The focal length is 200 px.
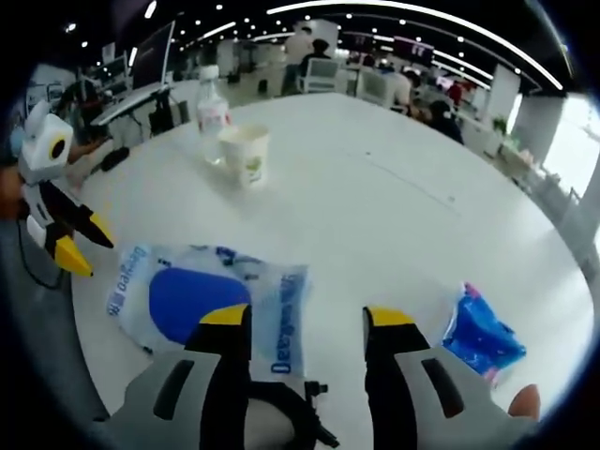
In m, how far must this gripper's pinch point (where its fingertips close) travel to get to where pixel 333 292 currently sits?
0.058

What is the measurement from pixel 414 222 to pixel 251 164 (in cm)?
24.2

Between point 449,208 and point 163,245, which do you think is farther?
point 449,208

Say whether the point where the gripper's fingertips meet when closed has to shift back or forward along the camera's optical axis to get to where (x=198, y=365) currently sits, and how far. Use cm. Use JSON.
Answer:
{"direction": "back", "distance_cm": 7.4}

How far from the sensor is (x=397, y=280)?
191 mm

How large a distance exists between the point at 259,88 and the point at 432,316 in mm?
5353

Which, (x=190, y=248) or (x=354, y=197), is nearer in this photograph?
(x=190, y=248)

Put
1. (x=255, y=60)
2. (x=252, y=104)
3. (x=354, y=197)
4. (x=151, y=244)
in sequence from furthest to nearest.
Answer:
(x=255, y=60)
(x=252, y=104)
(x=354, y=197)
(x=151, y=244)

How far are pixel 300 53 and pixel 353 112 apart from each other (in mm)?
2873

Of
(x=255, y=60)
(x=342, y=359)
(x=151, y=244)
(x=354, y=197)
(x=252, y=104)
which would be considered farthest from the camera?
(x=255, y=60)

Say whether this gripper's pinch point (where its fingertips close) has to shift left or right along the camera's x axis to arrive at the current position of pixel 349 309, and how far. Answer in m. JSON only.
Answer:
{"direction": "right", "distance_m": 0.031}

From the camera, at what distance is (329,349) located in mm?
143

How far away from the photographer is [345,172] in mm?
330

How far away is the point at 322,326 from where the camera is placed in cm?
15.8

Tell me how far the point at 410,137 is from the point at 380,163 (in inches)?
11.07

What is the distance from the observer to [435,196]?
0.307 m

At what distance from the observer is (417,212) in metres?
0.272

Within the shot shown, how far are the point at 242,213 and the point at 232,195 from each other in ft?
0.135

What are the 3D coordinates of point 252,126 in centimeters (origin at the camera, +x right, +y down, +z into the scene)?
(-7.4, -13.9, 26.0)

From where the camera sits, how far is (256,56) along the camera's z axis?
3.681 meters

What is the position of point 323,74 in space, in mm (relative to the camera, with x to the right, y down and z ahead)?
(268, -1949, 2111)

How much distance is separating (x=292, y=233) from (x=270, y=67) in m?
5.292

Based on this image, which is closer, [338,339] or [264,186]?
[338,339]

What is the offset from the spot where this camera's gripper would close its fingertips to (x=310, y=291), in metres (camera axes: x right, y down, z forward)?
(-0.005, 0.011, 0.054)

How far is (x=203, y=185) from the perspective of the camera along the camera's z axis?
0.284 metres

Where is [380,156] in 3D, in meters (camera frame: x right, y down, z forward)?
(0.165, -0.140, 0.390)

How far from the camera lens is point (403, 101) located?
1816 millimetres
